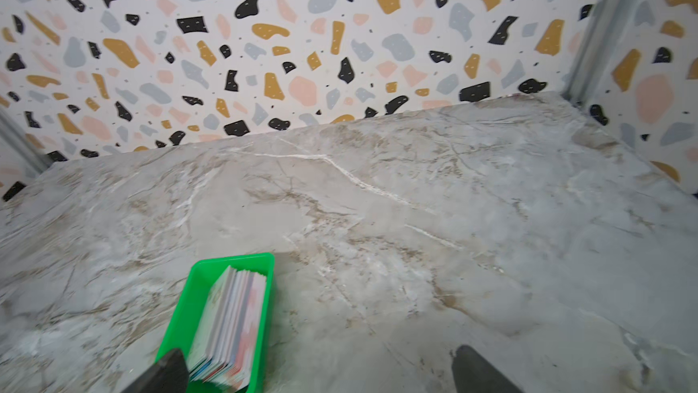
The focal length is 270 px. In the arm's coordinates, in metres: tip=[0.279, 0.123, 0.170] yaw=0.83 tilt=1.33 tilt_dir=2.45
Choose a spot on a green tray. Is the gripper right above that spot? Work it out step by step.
Green tray: at (191, 298)
Going straight down, the gripper lands: below the image
Gap right in the image ≈ -0.165 m
Gap up in the image ≈ 0.118 m
Image right, in the arm's axes = (cos(yaw), sin(yaw)) = (cos(0.83), sin(0.83)) = (0.675, 0.738)
Image up, in the arm's axes = (-sin(yaw), cos(yaw)) = (-0.738, 0.675)
Move = gap right × image right + gap up × image up = -0.165 × (0.675, 0.738) + 0.118 × (-0.738, 0.675) = (-0.198, -0.042) m
Target = tip + move = (0.279, 0.123) + (-0.198, -0.042) = (0.081, 0.081) m
Distance to move = √((-0.198)² + (-0.042)²) = 0.202 m
Lined up (within 0.02 m)? 0.202 ≥ 0.02, so no
